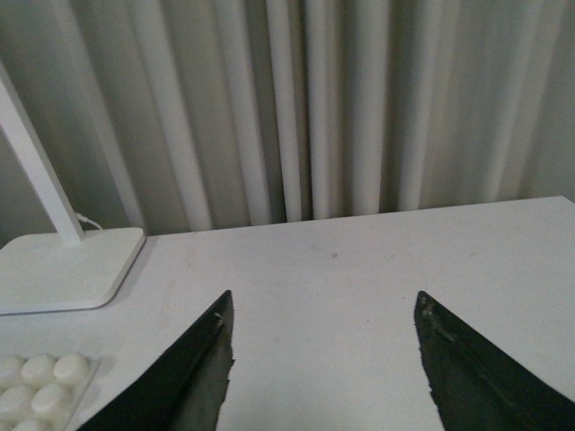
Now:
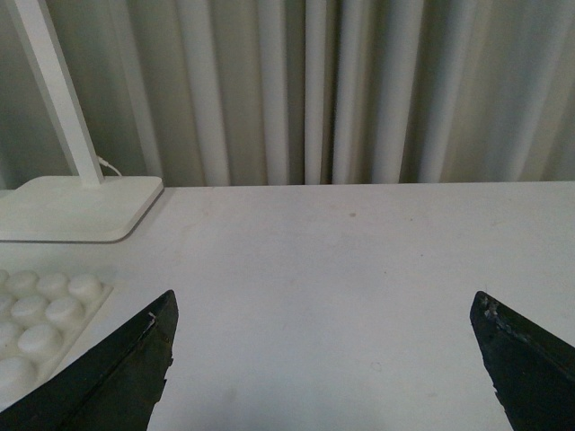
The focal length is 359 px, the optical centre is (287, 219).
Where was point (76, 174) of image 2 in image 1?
[56, 232]
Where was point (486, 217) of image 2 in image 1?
[465, 247]
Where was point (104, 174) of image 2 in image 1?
[84, 229]
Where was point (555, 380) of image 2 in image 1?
on the gripper
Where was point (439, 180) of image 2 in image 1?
[418, 206]
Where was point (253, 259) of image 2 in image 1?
[238, 317]
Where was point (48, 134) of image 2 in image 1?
[24, 192]
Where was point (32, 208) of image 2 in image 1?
[14, 276]
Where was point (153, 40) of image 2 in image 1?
[122, 95]
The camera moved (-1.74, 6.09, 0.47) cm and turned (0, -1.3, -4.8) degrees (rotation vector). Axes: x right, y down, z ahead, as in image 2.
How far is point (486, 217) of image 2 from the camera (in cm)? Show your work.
Match in image 1: (465, 247)
Lens distortion: small
Without the rotation = (465, 247) rotated by (0, 1.3, 4.8) degrees = (472, 263)
Parallax in y = 263 - 217 = 46 px
Pixels from centre = 263 - 219 = 44 px
Depth = (focal length · move down - pixels from centre · move ahead) / parallax = (359 · 6.09 - 44 · 0.47) / 46 = (2186.31 - 20.68) / 46 = 2165.63 / 46 = 47.1 cm
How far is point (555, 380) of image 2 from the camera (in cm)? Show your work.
Match in image 1: it moves with the camera, so can't triangulate
Depth by eye ≈ 7.0 cm
